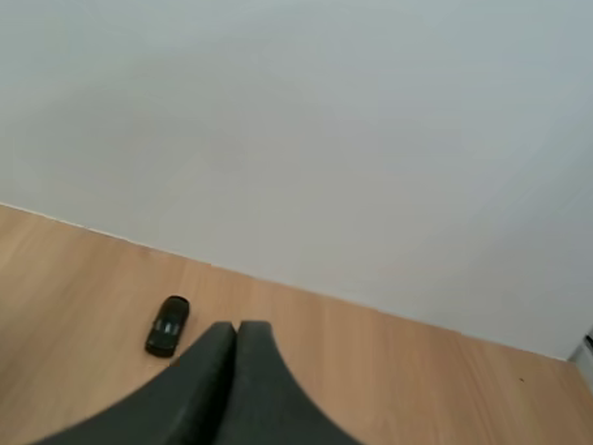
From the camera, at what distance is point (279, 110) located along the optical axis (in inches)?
19.29

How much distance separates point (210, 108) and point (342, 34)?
14.5 centimetres

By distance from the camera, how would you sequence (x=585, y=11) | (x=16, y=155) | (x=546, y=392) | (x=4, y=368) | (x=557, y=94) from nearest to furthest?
(x=4, y=368) < (x=585, y=11) < (x=557, y=94) < (x=16, y=155) < (x=546, y=392)

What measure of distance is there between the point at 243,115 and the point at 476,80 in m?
0.224

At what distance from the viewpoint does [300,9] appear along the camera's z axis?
17.36 inches

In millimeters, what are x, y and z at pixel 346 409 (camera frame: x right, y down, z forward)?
(45, 171, 468)

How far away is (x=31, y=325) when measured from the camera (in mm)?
442

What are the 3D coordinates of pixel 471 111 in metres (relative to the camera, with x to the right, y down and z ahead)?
(0.168, -0.107, 0.482)

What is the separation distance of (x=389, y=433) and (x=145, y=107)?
0.384m

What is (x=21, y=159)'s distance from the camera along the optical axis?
1.752ft

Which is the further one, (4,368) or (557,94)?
(557,94)

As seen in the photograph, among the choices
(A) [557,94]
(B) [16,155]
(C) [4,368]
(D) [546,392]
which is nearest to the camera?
(C) [4,368]

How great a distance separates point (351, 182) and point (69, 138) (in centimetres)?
29.5

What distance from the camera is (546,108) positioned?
18.80 inches

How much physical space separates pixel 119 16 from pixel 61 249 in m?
0.247

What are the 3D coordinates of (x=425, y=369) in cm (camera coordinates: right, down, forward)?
(13.8, 15.8, 54.5)

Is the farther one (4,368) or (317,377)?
(317,377)

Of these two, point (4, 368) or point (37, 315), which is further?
point (37, 315)

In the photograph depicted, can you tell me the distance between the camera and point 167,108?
1.625 ft

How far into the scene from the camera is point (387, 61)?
1.513 feet

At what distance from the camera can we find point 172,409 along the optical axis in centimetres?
7.2

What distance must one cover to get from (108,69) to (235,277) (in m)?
0.257

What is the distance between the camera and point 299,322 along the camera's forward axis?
54.9 cm
